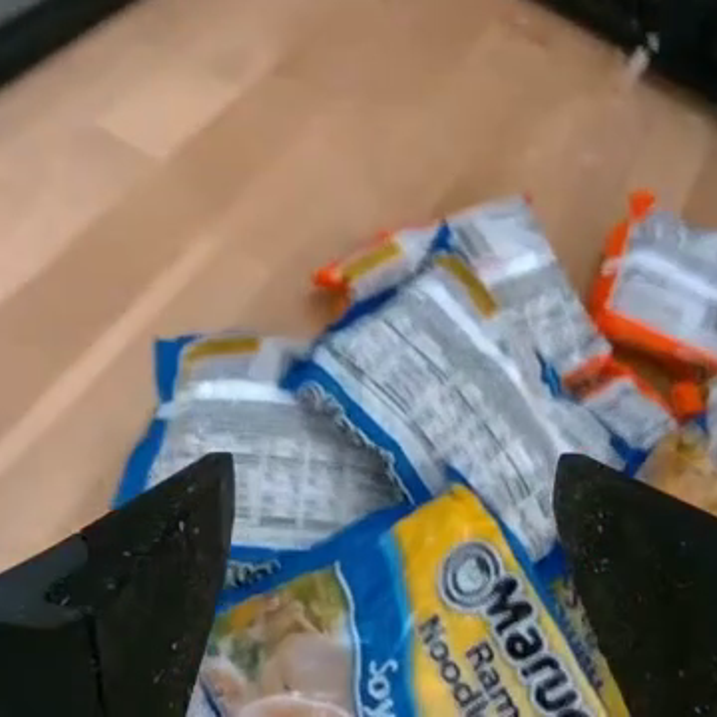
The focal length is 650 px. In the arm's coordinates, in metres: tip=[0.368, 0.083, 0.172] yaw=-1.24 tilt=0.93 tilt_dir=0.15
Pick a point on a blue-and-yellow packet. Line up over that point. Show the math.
Blue-and-yellow packet: at (457, 610)
Where the gripper would land: (281, 614)
Gap right in the picture ≈ 0.053 m
Gap up in the picture ≈ 0.001 m
Picture right, in the arm's axes = (cos(yaw), sin(yaw)) = (cos(-1.24), sin(-1.24)) = (0.325, -0.946)
Picture up, in the arm's axes = (-sin(yaw), cos(yaw)) = (0.946, 0.325)
Move = gap right * picture right + gap up * picture up = 0.053 * (0.325, -0.946) + 0.001 * (0.946, 0.325) = (0.018, -0.050) m
Target = tip + move = (0.368, 0.083) + (0.018, -0.050) = (0.386, 0.033) m
Length of the move = sqrt(0.018^2 + (-0.050)^2) = 0.053 m
Lined up to begin with (within 0.02 m)? 0.053 >= 0.02, so no
